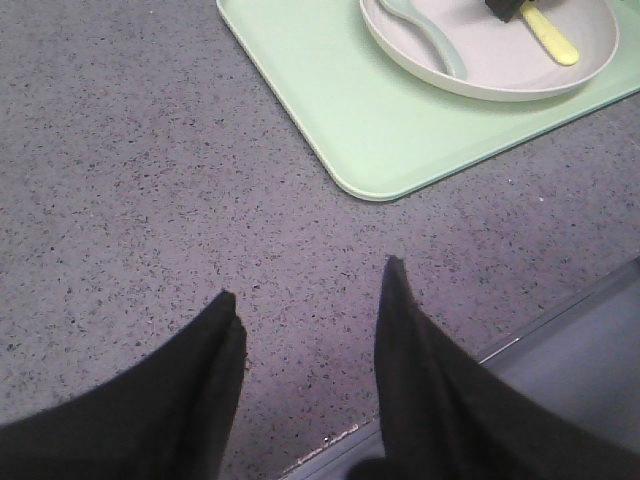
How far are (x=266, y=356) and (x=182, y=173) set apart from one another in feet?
0.471

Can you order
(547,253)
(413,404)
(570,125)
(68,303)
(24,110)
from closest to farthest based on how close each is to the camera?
(413,404), (68,303), (547,253), (24,110), (570,125)

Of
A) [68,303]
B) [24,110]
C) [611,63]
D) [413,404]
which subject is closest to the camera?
[413,404]

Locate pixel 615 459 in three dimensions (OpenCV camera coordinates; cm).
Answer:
(3.7, 3.1, 6.2)

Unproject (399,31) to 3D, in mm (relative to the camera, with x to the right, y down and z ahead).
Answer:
(71, -167, 442)

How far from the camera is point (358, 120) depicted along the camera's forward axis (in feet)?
1.247

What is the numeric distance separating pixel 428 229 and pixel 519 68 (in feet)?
0.622

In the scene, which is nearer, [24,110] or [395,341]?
[395,341]

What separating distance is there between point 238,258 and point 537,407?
25.1 centimetres

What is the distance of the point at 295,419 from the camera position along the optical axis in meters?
0.262

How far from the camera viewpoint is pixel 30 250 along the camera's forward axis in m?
0.304

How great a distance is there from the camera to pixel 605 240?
33.8 cm

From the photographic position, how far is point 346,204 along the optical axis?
339 mm

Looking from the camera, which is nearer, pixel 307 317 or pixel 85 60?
pixel 307 317

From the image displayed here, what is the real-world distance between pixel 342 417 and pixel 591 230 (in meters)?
0.216

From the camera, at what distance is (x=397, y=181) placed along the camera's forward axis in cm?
35.1

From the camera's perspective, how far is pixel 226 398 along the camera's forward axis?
10.1 cm

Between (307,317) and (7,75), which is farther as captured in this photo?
(7,75)

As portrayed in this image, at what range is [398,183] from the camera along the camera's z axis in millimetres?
349

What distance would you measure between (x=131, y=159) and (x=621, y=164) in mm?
364

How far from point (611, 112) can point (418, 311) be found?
0.387 metres

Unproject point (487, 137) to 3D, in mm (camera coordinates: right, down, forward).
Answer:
(128, -62, 379)

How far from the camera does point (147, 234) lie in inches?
12.44
